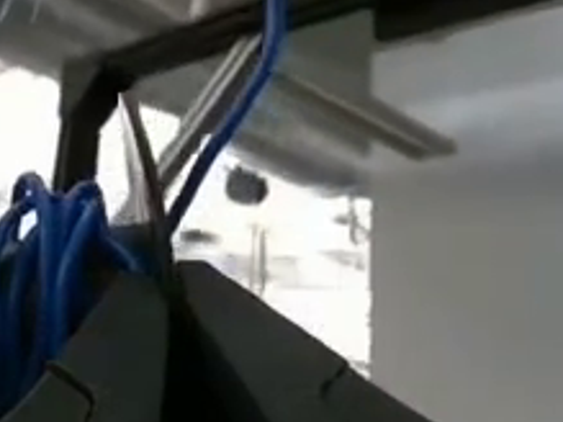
[request] Is the spot at [240, 351] less than 0.1 feet out from the lens? Format: JSON
[reply] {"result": false}
[request] Could you estimate how far the spot at [350, 114] is from the camera? Report lengths in feet. Format: JSON
[reply] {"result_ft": 12.0}
[request] closest to cam between the spot at [492, 374] and the spot at [284, 358]? Format: JSON
[reply] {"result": "spot at [284, 358]"}
[request] Find the depth of the spot at [425, 212]. Report lengths in feet. Format: JSON
[reply] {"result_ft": 12.7}
